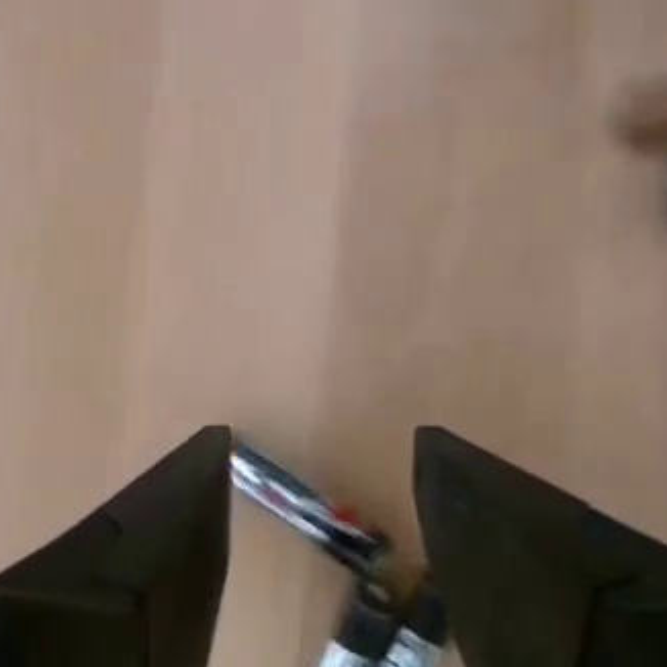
tool-frame up/down offset to the silver-and-black battery seen at (x=359, y=647)	down 0.042 m
the silver-and-black battery seen at (x=359, y=647) lateral position vs fingertips	right 0.006 m
